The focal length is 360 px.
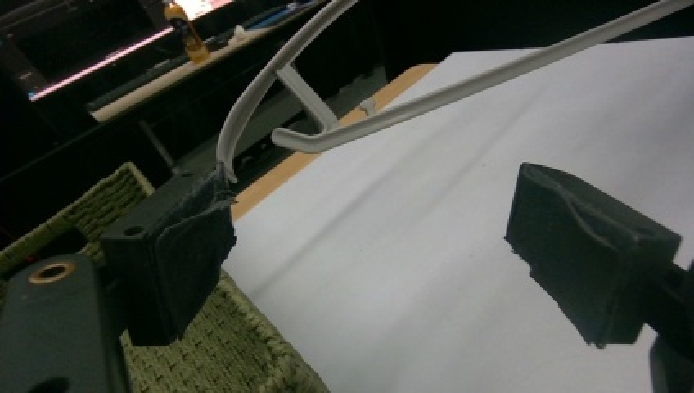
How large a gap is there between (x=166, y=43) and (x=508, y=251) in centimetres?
156.8

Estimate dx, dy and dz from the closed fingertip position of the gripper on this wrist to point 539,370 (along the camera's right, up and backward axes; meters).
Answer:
(0.103, -0.100, -0.095)

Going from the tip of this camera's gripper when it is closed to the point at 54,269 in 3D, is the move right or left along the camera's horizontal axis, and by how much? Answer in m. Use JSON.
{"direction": "left", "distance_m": 0.065}

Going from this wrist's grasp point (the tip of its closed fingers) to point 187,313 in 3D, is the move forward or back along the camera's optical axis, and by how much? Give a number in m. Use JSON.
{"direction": "back", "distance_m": 0.033}

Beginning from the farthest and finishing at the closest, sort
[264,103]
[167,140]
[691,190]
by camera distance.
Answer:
[264,103] → [167,140] → [691,190]

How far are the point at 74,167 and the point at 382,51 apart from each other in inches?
52.06

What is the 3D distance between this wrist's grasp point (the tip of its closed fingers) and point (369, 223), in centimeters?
25.4

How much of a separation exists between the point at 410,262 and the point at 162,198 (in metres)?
0.250

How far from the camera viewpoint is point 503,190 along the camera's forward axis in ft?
1.087

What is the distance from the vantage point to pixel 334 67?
238.1 centimetres

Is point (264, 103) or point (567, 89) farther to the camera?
point (264, 103)

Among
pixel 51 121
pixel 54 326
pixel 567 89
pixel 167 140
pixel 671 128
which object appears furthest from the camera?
pixel 167 140

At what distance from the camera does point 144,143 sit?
147.5 centimetres

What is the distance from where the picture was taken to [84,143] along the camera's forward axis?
0.919 m

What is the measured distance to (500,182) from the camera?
34.2cm

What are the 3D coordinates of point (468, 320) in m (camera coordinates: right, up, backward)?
(0.084, -0.085, -0.245)

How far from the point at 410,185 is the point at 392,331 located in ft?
0.568

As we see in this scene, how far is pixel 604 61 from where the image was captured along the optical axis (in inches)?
17.40

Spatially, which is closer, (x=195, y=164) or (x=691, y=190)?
(x=691, y=190)

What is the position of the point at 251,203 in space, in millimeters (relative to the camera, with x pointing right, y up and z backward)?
(-136, -10, -506)

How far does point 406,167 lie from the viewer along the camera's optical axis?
419mm

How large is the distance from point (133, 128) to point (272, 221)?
4.286 ft

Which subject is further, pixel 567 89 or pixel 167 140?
pixel 167 140

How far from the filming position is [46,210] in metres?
1.388

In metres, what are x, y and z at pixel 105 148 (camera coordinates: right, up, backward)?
(-0.962, 0.194, -1.405)

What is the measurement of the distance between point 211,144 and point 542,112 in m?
1.574

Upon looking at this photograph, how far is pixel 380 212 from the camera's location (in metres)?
0.372
